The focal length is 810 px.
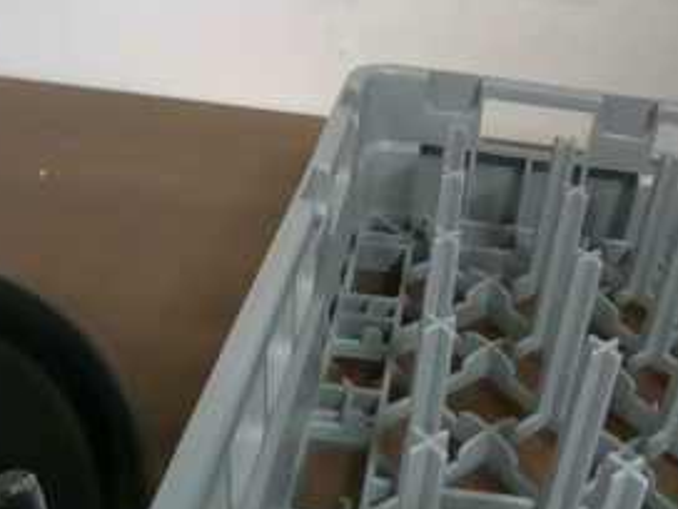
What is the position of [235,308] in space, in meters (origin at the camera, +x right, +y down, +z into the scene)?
(-0.051, 0.027, 0.417)

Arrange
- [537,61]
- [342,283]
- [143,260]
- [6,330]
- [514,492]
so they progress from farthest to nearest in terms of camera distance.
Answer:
[537,61] > [143,260] > [342,283] > [6,330] > [514,492]

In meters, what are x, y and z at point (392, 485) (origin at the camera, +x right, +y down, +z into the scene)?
(0.021, 0.085, 0.302)

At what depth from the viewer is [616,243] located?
0.453 meters

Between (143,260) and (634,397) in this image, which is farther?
(143,260)

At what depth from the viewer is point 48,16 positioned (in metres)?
0.617

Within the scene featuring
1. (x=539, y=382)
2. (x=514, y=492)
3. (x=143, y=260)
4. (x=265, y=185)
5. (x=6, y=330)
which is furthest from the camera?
(x=265, y=185)

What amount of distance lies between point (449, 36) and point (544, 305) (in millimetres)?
275

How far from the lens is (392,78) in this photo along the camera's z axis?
1.409 feet

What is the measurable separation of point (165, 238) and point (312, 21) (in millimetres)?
215

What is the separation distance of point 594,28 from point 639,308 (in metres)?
0.239

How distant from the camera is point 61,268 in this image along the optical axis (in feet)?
1.438

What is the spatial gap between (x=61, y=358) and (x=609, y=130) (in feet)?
0.970

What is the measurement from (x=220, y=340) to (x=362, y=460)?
105 mm

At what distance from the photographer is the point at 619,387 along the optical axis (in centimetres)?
35.0

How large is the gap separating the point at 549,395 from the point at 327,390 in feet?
0.304

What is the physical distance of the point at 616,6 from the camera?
0.548 meters

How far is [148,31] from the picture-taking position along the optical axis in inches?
24.05

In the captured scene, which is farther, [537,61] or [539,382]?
[537,61]

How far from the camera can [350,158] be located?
0.383m

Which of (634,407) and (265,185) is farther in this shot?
(265,185)

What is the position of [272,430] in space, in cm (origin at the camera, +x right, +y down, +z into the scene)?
(-1.9, 5.3, 25.3)

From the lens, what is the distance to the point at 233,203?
0.506 meters
